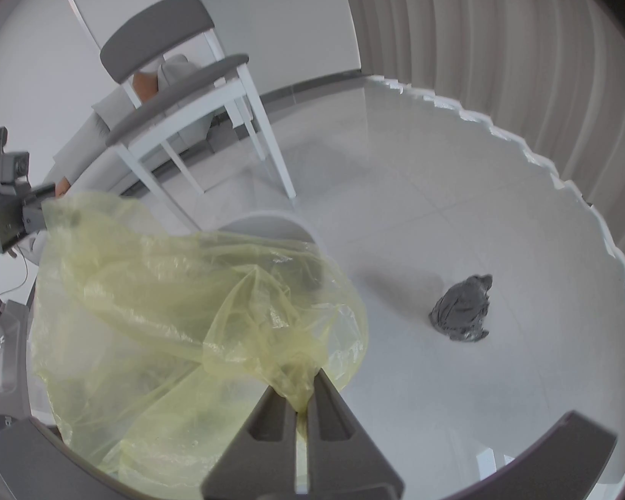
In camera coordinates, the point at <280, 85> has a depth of 1.489 metres.
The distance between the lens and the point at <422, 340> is 0.337 metres.
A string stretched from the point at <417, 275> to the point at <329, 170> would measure 0.487 metres.
